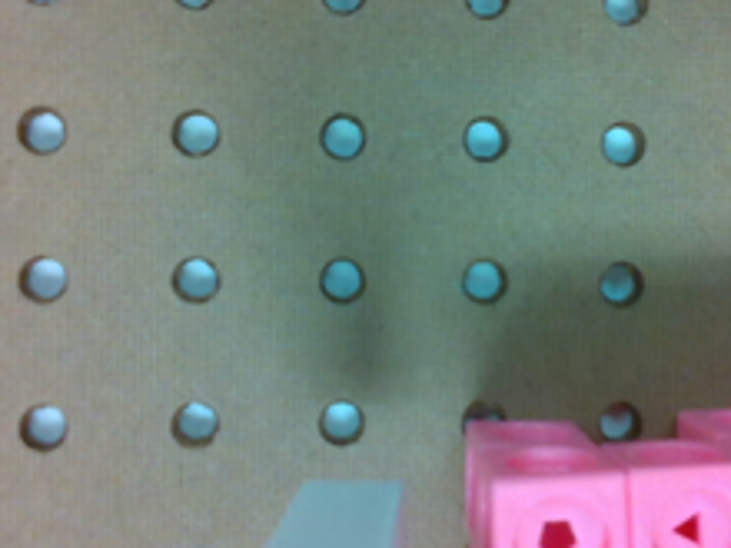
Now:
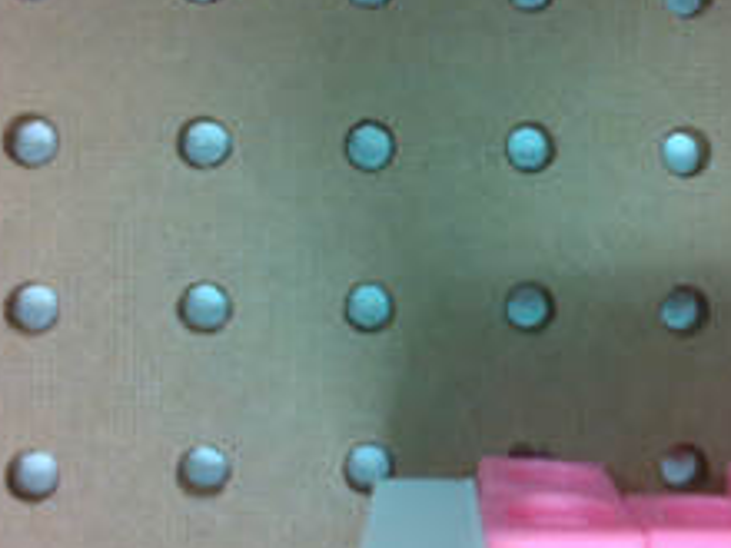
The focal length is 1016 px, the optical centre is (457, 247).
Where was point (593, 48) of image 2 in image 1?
[541, 51]
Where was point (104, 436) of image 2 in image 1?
[107, 393]
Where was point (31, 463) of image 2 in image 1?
[42, 416]
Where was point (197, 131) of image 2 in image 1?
[190, 123]
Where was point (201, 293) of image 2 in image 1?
[193, 267]
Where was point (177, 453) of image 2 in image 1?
[172, 408]
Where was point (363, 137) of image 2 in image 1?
[338, 130]
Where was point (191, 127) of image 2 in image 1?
[184, 120]
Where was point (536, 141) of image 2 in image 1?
[491, 133]
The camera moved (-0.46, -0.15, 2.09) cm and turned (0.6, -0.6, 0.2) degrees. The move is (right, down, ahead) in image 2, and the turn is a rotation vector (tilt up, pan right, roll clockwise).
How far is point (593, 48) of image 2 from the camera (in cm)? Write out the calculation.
Same point in image 1: (541, 51)
Lens distortion: small
Without the rotation = (541, 51) rotated by (-0.6, 0.6, -0.2) degrees = (551, 62)
Shift in x = 551 - 593 = -42 px
Pixels from centre = 551 - 457 = 94 px
Depth = (focal length * move right - pixels from centre * move ahead) / shift = (1016 * (-0.46) - 94 * 2.09) / (-42) = (-467.36 - 196.46) / (-42) = -663.82 / (-42) = 15.8 cm
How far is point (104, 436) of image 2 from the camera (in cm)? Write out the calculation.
Same point in image 1: (107, 393)
Lens distortion: small
Without the rotation = (107, 393) rotated by (-0.6, 0.6, -0.2) degrees = (119, 405)
Shift in y = 405 - 436 = -31 px
Pixels from centre = 405 - 247 = 158 px
Depth = (focal length * move down - pixels from centre * move ahead) / shift = (1016 * (-0.15) - 158 * 2.09) / (-31) = (-152.4 - 330.22) / (-31) = -482.62 / (-31) = 15.6 cm
